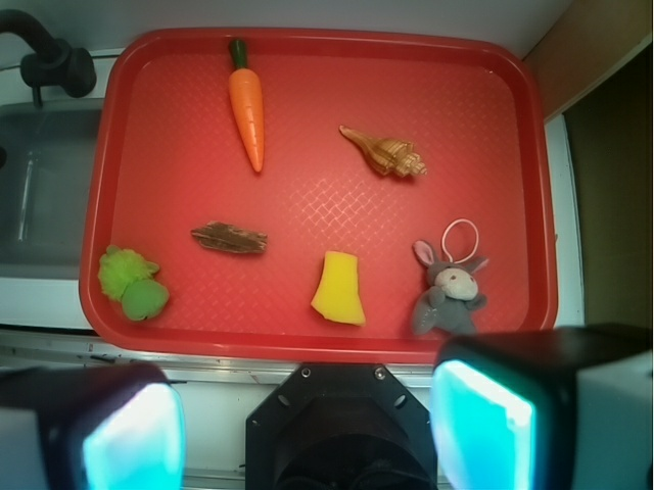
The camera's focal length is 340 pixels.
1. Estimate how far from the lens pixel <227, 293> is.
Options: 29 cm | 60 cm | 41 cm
29 cm
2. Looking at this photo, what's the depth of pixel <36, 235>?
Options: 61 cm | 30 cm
30 cm
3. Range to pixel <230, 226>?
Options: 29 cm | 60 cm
29 cm
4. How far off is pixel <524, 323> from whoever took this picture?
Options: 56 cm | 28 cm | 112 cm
28 cm
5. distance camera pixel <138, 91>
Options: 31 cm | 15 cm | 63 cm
31 cm
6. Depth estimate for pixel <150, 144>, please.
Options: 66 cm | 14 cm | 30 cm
30 cm
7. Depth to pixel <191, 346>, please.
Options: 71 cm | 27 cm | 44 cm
27 cm
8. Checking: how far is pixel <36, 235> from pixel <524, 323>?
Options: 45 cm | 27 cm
45 cm
